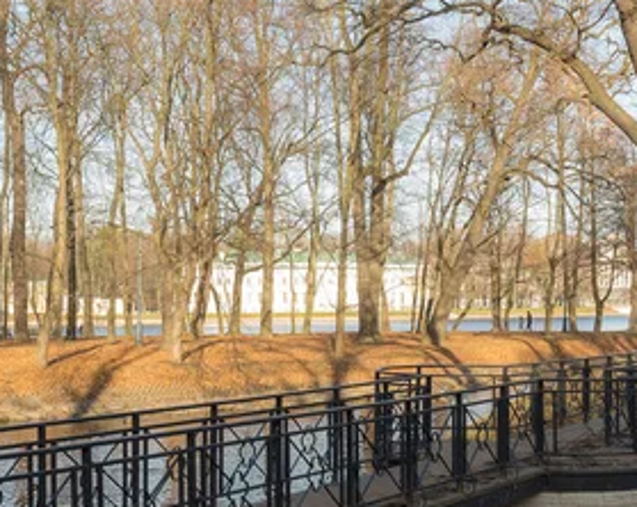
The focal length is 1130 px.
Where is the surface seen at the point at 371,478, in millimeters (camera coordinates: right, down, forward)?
(473, 2028, 10139)

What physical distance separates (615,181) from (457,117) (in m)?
6.60

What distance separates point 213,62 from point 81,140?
25.8 ft

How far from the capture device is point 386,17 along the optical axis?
63.4 feet

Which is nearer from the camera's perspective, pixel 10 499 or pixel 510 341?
pixel 10 499

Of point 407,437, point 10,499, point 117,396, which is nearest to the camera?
point 407,437

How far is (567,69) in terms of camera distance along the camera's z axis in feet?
67.3

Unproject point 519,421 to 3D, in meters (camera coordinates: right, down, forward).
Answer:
(2.40, 2.01, 13.63)

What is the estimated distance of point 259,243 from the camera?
3295 centimetres

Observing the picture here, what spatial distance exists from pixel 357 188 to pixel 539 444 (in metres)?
23.9

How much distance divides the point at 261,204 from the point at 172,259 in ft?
9.65

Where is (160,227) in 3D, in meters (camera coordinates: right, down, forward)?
(-4.34, -0.72, 30.97)

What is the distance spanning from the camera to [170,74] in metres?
30.0

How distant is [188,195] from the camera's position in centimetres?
3130

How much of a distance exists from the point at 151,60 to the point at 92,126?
641 cm

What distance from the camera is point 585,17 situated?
2169cm

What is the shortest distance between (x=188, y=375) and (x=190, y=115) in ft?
23.2

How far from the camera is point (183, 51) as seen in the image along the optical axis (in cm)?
3043

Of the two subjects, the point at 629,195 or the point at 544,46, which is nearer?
the point at 544,46

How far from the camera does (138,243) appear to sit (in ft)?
162

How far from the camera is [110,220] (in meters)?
40.0

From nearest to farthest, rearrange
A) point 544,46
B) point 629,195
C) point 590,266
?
point 544,46 < point 629,195 < point 590,266

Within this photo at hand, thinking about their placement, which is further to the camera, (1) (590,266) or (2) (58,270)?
(1) (590,266)
